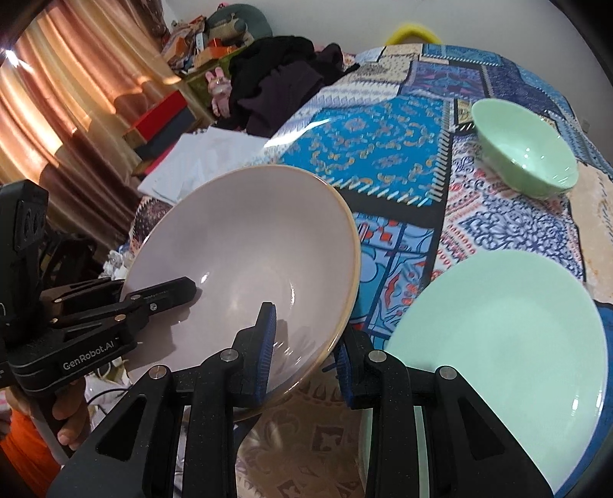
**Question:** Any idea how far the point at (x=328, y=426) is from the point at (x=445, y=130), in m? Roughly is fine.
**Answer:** Measured point to point, the point at (x=328, y=426) and the point at (x=445, y=130) are 0.34 meters apart.

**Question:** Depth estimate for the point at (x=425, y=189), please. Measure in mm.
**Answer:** The estimated depth of the point at (x=425, y=189) from the camera is 198 millimeters.

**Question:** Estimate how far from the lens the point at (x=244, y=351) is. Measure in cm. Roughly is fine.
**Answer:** The point at (x=244, y=351) sits 8 centimeters from the camera.

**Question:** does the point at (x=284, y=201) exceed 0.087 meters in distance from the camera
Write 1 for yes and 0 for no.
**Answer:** 1

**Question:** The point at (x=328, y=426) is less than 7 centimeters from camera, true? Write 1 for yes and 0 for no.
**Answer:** 0

